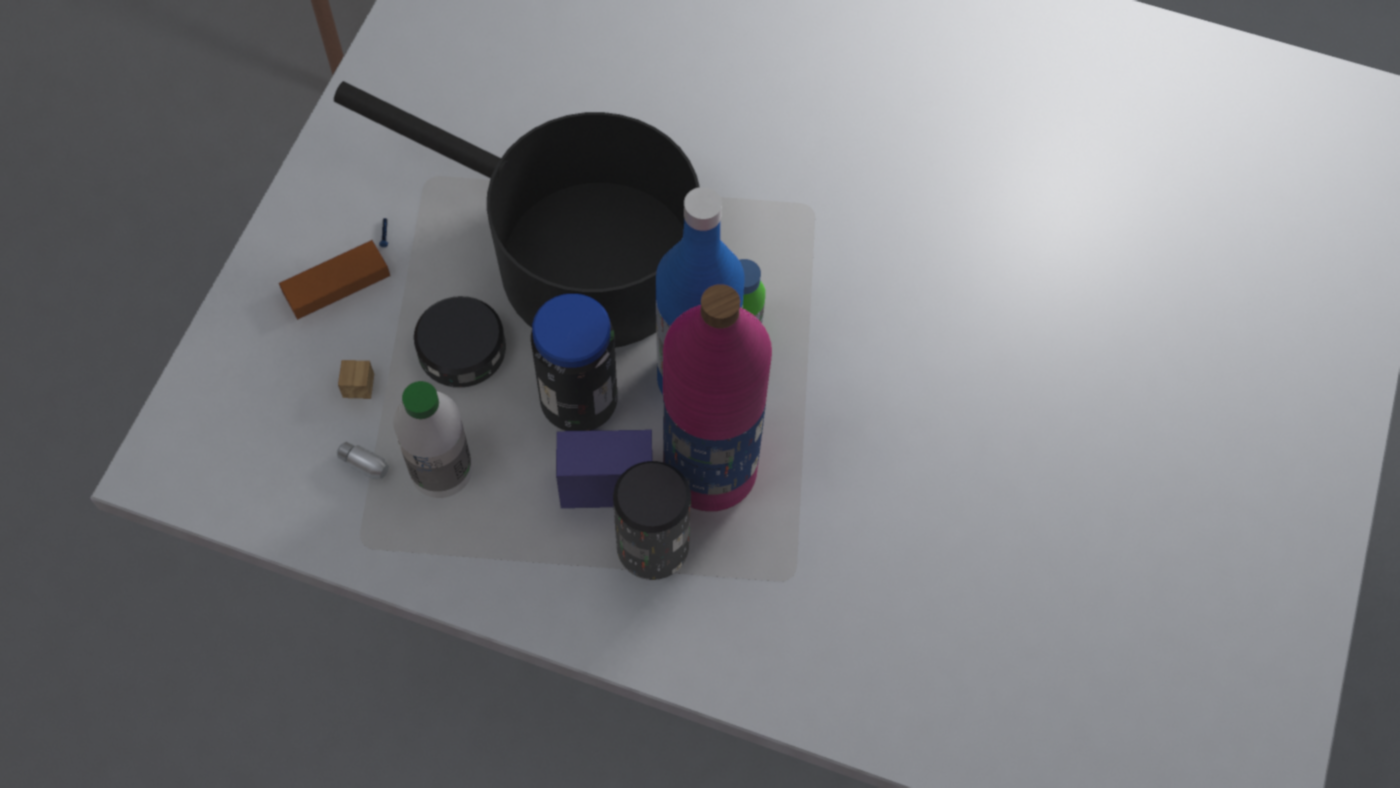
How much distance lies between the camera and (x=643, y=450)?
1.444 metres

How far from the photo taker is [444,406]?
1.404m

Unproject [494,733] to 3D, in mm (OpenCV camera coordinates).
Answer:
(-295, 487, 2335)

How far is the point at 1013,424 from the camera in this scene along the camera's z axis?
1.546 m

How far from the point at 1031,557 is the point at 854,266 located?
1.122 ft

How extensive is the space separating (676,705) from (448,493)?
0.288 metres

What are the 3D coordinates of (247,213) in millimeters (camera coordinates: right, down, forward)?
(-757, -302, 2722)

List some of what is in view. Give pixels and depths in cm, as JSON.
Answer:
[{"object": "box", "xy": [596, 464], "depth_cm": 143.7}, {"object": "jar", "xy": [575, 362], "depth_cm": 140.8}]

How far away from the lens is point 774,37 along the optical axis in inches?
68.87

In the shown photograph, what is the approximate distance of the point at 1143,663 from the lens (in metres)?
1.443

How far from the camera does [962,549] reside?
148.8cm

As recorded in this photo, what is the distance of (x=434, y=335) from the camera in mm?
1537

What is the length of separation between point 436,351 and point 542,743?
966 mm

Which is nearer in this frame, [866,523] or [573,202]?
[866,523]

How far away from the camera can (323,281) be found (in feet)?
5.179

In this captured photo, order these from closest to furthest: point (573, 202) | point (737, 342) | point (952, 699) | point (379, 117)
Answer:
1. point (737, 342)
2. point (952, 699)
3. point (379, 117)
4. point (573, 202)

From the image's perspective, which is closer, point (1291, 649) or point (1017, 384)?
point (1291, 649)

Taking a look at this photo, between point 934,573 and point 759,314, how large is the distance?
11.34 inches
